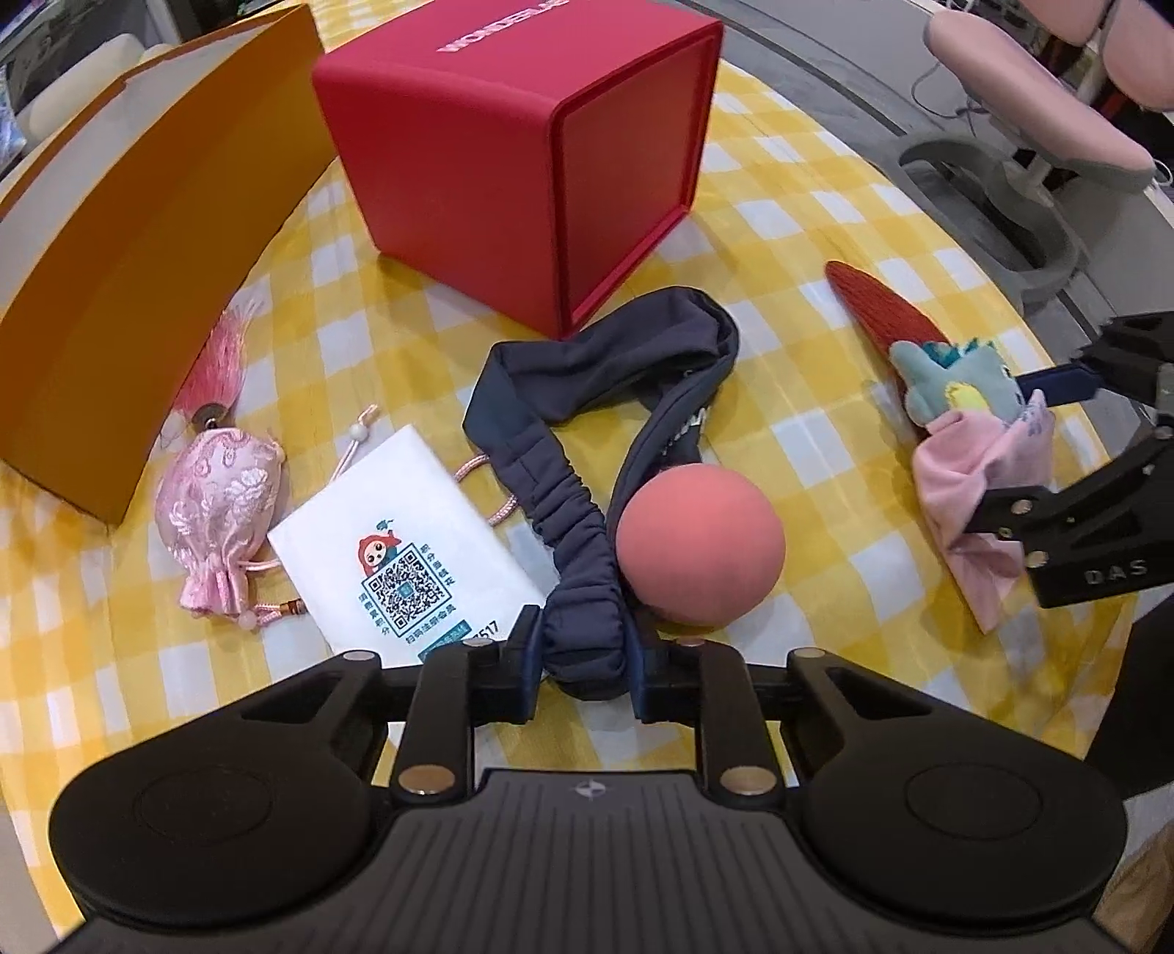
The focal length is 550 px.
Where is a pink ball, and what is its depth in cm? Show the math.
Pixel: (698, 534)
Endpoints: (632, 590), (768, 499)
Span in the image = √((768 − 632)² + (590 − 499)²) = 164 px
Actual span ≈ 4.8 cm
Depth = focal length × actual span ÷ span in the image = 550 × 4.8 ÷ 164 = 16.1 cm
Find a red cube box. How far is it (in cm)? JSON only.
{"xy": [519, 153], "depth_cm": 13.4}
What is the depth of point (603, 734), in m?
0.162
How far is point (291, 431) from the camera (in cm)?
20.5
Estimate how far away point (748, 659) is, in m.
0.171
